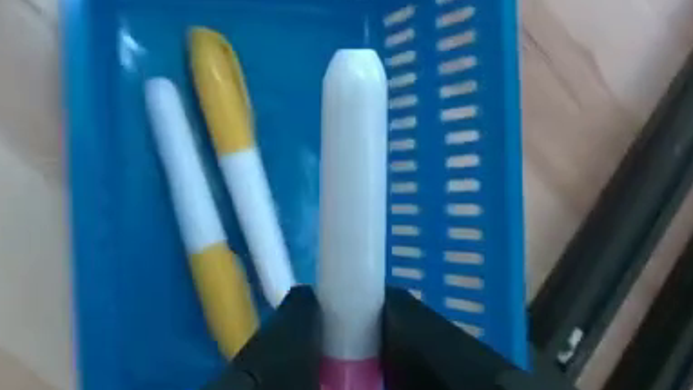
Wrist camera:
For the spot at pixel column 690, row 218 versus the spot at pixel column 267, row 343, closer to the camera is the spot at pixel column 267, row 343.
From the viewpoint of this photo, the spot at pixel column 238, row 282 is 17.4 cm away.
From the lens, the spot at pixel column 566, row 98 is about 25.1 cm away.
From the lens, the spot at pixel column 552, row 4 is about 24.8 cm away.
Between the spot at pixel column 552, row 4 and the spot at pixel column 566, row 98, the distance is 3.8 cm.
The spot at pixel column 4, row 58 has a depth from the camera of 15.9 cm.
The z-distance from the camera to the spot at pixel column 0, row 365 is 15.8 cm.
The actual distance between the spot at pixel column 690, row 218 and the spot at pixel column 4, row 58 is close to 27.4 cm.
